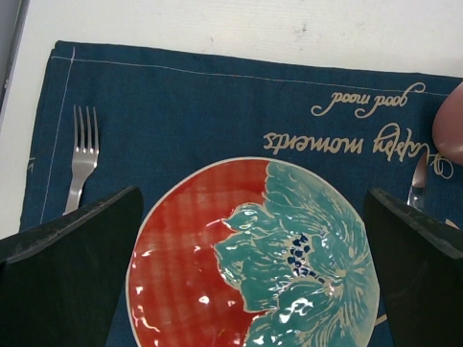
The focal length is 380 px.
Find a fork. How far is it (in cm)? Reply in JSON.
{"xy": [85, 151], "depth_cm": 35.5}
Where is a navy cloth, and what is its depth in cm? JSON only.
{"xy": [179, 112], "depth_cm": 36.4}
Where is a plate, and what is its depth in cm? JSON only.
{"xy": [252, 280], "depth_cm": 33.1}
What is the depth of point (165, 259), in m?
0.327
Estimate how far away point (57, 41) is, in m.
0.375
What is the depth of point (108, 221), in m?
0.119
